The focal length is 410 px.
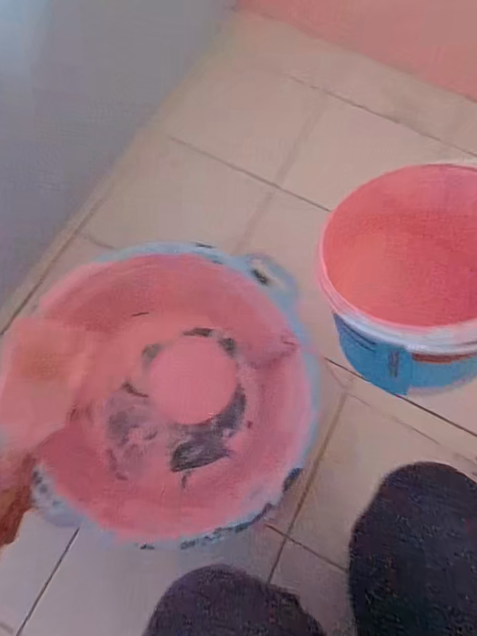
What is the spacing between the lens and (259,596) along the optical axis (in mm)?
368

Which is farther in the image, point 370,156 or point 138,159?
point 370,156

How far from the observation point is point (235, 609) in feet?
1.17

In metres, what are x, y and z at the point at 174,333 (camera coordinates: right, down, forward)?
(-0.117, 0.028, 0.738)

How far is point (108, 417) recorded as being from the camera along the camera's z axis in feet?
2.27

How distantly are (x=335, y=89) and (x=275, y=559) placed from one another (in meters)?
0.95

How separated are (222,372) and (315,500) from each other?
0.872ft

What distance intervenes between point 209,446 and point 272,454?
122 mm

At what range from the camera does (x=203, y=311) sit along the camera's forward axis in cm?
74.2

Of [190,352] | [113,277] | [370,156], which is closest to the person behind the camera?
[113,277]

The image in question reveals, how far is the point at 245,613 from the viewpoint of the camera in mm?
358

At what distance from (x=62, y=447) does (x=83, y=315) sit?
0.21 m

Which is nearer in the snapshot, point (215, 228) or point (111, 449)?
point (111, 449)

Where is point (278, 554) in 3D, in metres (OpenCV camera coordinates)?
(0.061, 0.373, 0.657)

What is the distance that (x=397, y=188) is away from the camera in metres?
0.42

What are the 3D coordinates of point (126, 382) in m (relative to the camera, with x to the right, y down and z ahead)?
(-0.199, 0.114, 0.712)

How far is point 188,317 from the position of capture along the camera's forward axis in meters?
0.74

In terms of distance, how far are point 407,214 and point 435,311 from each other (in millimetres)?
104

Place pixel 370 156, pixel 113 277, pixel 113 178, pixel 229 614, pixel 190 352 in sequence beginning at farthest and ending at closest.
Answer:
pixel 370 156, pixel 113 178, pixel 190 352, pixel 113 277, pixel 229 614

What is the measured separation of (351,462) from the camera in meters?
0.69

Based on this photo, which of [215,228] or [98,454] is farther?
[215,228]

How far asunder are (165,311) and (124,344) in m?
0.09

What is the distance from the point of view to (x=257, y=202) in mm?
916
